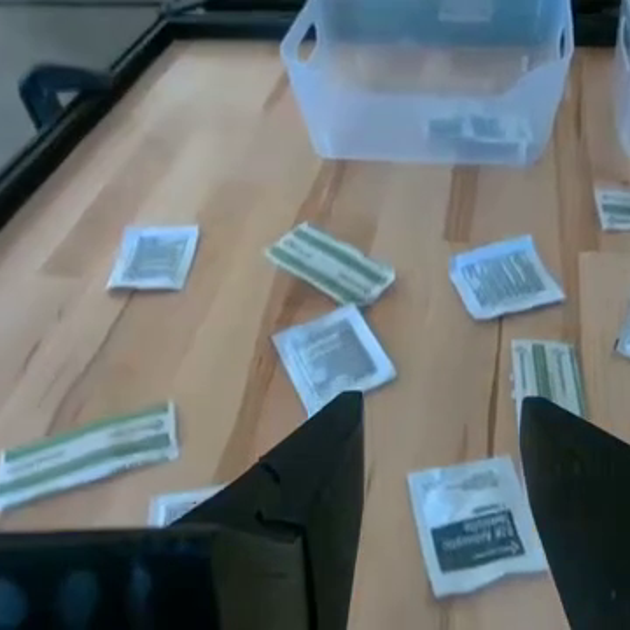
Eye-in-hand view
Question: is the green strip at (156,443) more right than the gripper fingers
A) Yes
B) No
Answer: B)

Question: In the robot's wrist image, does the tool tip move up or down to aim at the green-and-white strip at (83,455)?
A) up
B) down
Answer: B)

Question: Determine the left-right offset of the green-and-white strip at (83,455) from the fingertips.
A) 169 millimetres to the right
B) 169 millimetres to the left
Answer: B)

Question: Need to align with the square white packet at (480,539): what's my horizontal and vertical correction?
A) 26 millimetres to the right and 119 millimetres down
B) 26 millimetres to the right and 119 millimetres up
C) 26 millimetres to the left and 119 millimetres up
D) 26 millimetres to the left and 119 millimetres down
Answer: A)

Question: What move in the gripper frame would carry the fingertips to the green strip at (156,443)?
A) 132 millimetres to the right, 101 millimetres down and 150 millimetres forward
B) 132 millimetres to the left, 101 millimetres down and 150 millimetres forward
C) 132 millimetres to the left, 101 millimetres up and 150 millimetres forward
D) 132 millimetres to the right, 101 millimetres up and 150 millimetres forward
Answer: B)

